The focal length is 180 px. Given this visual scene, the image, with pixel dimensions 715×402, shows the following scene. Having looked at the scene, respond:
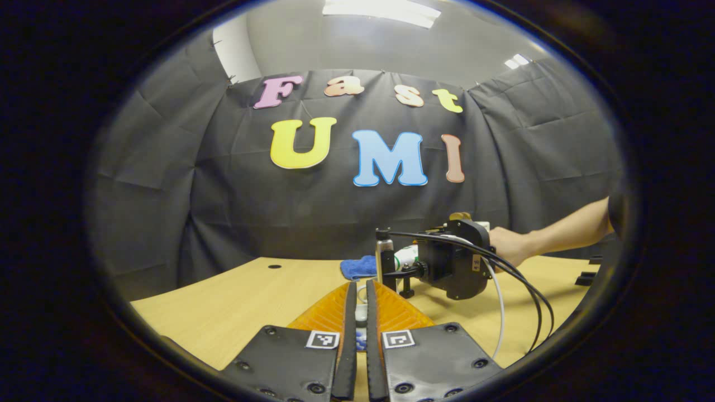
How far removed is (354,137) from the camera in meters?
0.832

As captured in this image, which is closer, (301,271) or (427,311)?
(427,311)

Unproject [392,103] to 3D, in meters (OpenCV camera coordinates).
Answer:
(0.181, -0.675, 0.892)

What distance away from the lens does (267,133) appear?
0.777m

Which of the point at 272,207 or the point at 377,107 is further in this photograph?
the point at 377,107

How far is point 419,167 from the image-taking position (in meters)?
0.855

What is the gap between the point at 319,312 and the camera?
0.079m

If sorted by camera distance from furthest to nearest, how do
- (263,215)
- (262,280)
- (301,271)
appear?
(263,215) > (301,271) > (262,280)

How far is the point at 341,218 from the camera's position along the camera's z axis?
812 mm

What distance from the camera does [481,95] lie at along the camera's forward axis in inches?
34.23

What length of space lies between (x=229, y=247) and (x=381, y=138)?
1018mm

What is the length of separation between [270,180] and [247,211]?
210 mm

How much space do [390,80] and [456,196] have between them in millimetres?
963

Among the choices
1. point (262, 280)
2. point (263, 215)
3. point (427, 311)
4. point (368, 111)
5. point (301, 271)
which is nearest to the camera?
point (427, 311)

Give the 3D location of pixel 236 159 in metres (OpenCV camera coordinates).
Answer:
(-0.649, -0.265, 0.743)

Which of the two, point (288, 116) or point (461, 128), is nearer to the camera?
point (288, 116)

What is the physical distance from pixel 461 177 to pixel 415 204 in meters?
0.349

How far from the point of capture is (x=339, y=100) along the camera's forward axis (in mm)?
858

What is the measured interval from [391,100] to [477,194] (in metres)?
0.806

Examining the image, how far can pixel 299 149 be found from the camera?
2.618 feet

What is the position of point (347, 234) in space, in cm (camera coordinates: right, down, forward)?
(-6.4, 15.3, 81.7)

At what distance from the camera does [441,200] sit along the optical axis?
873mm

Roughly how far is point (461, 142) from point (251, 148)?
1186 mm
